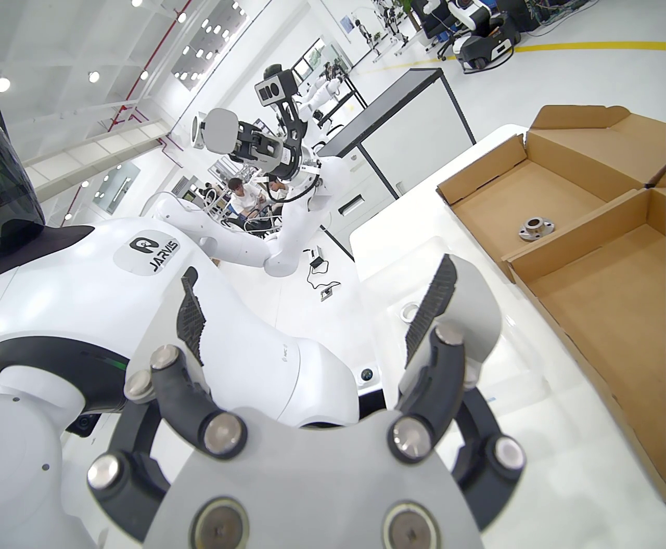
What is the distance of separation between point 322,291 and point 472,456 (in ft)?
7.302

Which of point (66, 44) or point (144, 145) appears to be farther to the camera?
point (144, 145)

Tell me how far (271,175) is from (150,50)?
6204mm

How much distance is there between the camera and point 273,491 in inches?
1.87

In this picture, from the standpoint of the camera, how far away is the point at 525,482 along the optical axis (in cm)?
26.6

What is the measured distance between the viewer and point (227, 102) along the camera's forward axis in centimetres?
498.5

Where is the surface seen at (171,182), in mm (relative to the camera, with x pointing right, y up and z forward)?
(-3391, 1915, 5628)

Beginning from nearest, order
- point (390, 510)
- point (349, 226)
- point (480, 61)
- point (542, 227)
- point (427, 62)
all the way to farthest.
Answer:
point (390, 510)
point (542, 227)
point (349, 226)
point (480, 61)
point (427, 62)

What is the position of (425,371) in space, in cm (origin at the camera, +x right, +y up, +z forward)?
(3.0, -3.0, 6.9)

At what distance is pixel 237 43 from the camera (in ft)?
14.278

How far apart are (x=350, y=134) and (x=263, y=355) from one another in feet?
3.028

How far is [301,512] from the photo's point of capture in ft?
0.147

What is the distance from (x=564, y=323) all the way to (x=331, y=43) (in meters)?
5.578

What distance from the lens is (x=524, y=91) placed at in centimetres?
193.7

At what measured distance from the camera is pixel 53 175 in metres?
3.541

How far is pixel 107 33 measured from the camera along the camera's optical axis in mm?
3329

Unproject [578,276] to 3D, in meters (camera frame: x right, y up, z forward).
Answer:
(0.400, -0.015, 0.352)

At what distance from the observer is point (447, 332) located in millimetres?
75

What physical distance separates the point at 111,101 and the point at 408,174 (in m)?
6.228

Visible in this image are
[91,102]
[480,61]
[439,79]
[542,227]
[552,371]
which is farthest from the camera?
[91,102]

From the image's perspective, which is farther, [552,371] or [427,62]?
[427,62]

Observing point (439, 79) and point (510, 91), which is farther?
point (510, 91)

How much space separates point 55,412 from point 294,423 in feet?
1.089
